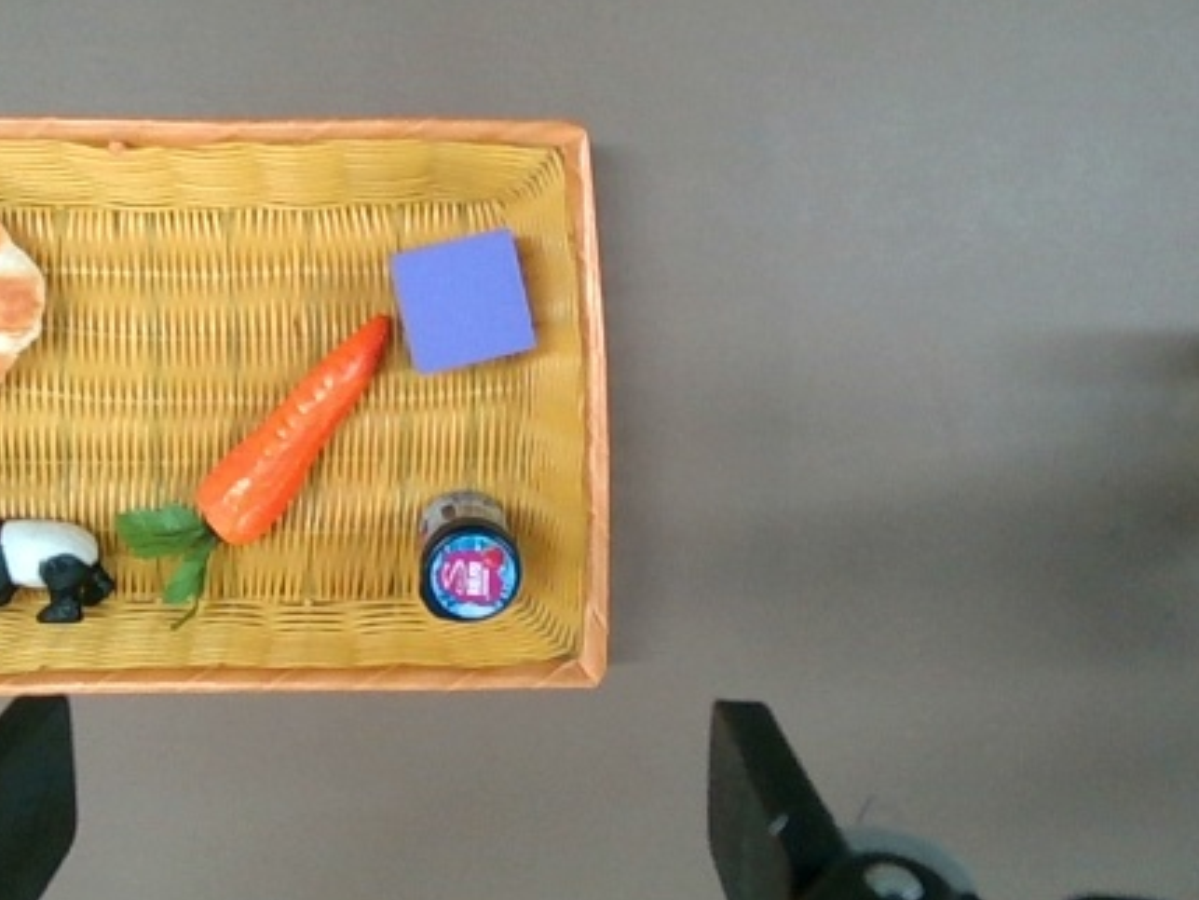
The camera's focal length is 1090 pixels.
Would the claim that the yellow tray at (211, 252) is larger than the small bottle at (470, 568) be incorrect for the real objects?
no
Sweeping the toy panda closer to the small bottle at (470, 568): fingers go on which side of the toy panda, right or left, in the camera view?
left
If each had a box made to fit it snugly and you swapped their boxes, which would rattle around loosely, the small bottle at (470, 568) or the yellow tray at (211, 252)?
the small bottle
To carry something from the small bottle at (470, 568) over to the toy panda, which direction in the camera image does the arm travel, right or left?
left
